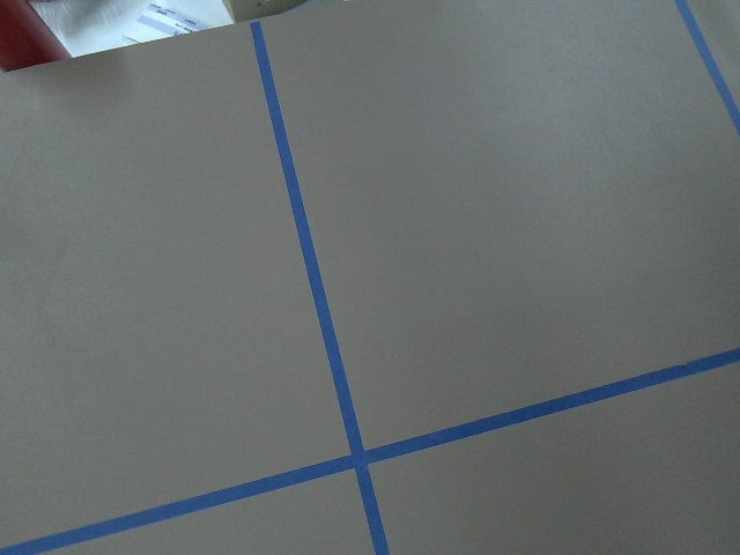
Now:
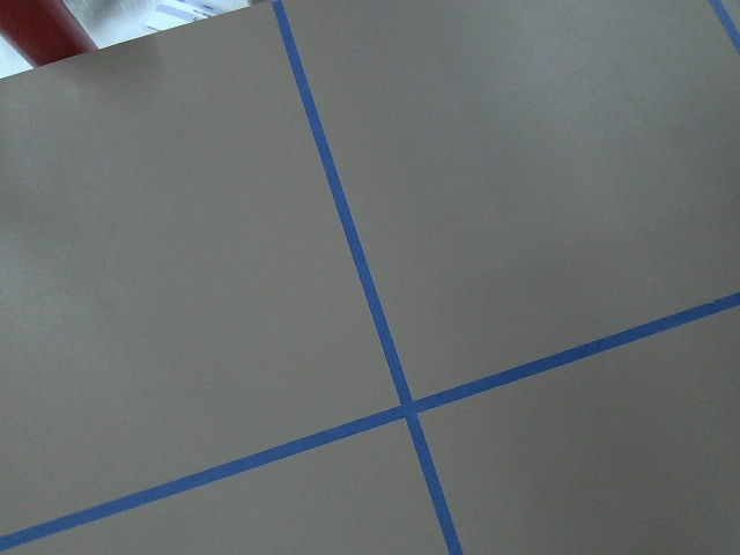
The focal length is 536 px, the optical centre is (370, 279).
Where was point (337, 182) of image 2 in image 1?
[302, 213]
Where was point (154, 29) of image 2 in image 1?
[133, 40]
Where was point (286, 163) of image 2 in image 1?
[251, 190]
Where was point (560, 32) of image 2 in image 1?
[544, 74]
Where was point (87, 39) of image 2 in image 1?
[59, 47]
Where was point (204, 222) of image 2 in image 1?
[159, 246]
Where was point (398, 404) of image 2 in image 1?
[348, 452]
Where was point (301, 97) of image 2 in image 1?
[272, 122]
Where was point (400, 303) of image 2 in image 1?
[359, 345]
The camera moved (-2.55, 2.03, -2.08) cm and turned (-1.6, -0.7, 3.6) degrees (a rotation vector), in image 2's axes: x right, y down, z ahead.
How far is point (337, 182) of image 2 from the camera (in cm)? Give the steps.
Same point in image 1: (302, 213)
Lens distortion: small
With the camera's turn undone = (302, 213) rotated by (1.6, 0.7, -3.6) degrees = (304, 202)
Parallax in x = 304 - 337 = -33 px
Pixels from centre = 304 - 370 = -66 px
Depth = (focal length · move right - pixels from centre · move ahead) / parallax = (536 · (-2.55) - (-66) · (-2.08)) / (-33) = (-1366.8 - 137.28) / (-33) = -1504.08 / (-33) = 45.6 cm
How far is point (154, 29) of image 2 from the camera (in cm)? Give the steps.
Same point in image 1: (133, 40)
Lens distortion: small
With the camera's turn undone = (133, 40) rotated by (1.6, 0.7, -3.6) degrees = (123, 39)
Parallax in x = 123 - 154 = -31 px
Pixels from centre = 123 - 370 = -247 px
Depth = (focal length · move right - pixels from centre · move ahead) / parallax = (536 · (-2.55) - (-247) · (-2.08)) / (-31) = (-1366.8 - 513.76) / (-31) = -1880.56 / (-31) = 60.7 cm
